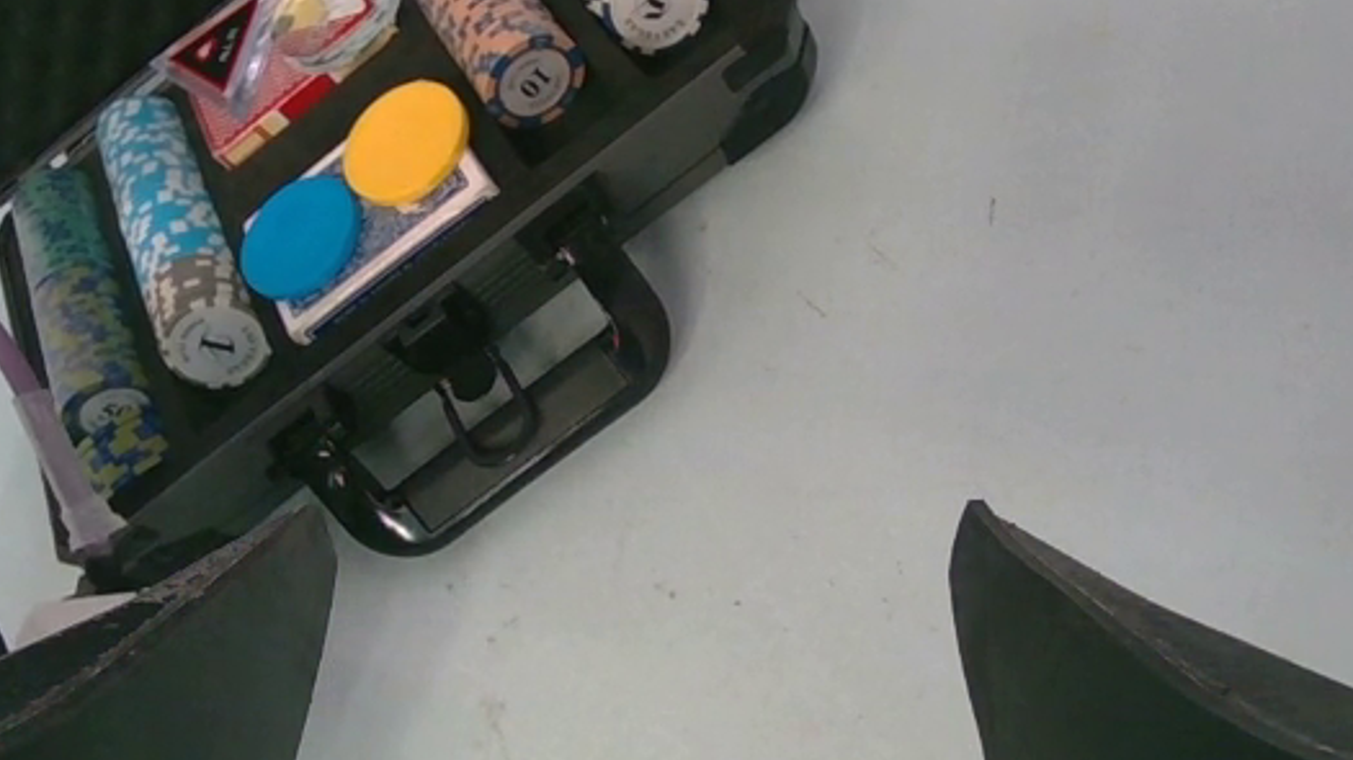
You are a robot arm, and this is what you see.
Q: I'd like to know the width of the blue disc at (x=300, y=233).
A: 5.0 centimetres
Q: Could you tell me whether the yellow disc at (x=408, y=135) would fit into a gap 2.3 centimetres wide? (Y/N)
A: N
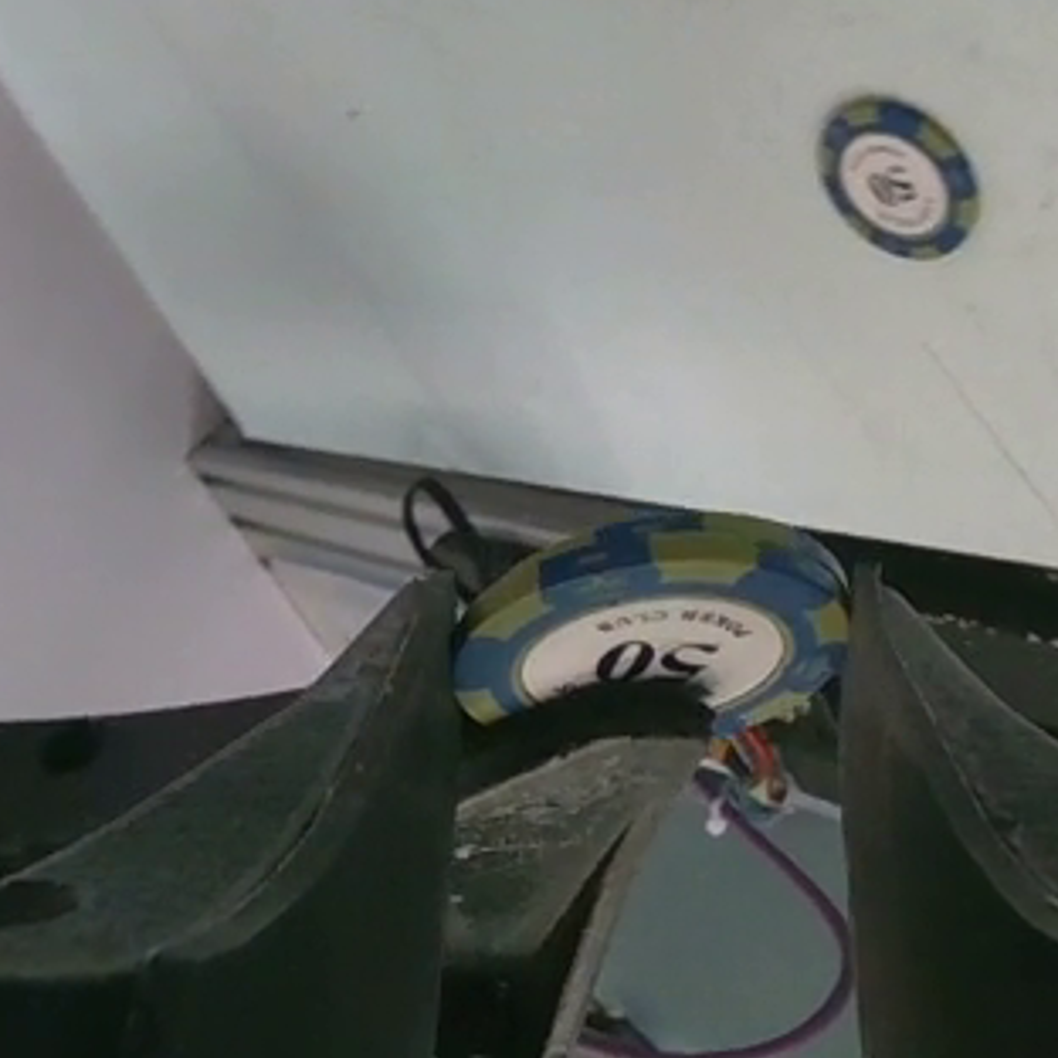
Q: I'd like to know the width of the small round poker chip at (x=893, y=161).
A: 4.1 centimetres
